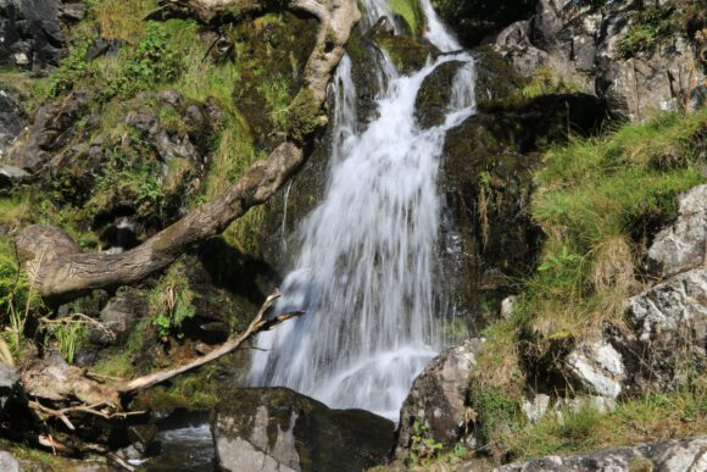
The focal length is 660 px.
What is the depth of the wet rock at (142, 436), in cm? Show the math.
Edges: (142, 423), (148, 455)
Physical span ≈ 32.2 cm
Span in pixels = √((148 − 142)² + (455 − 423)²) = 33 px
Distance = focal length × physical span ÷ span in pixels = 660 × 32.2 ÷ 33 = 644.0 cm
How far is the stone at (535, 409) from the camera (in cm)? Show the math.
Edges: (521, 407), (549, 407)
Physical span ≈ 20.5 cm
Span in pixels = 549 − 521 = 28 px
Distance = focal length × physical span ÷ span in pixels = 660 × 20.5 ÷ 28 = 483.2 cm
